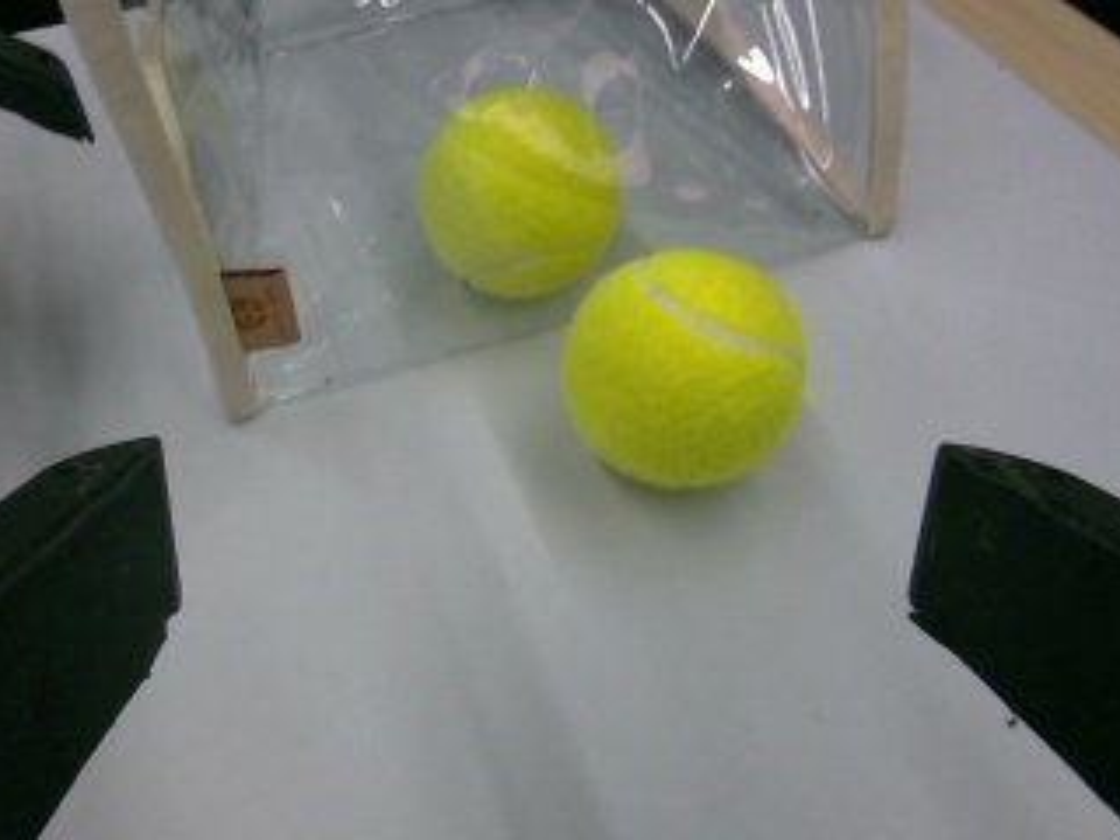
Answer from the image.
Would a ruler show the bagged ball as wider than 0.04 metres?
yes
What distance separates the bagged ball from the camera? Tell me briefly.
Approximately 0.222 metres.
